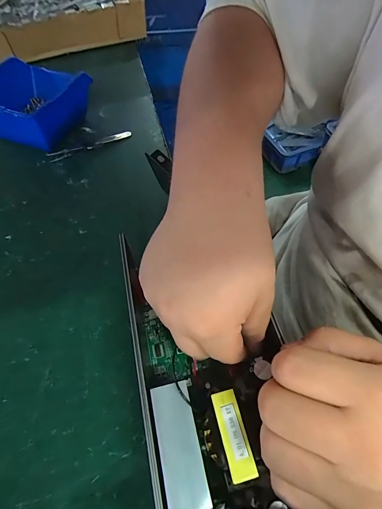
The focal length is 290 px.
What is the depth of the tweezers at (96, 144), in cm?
40.2
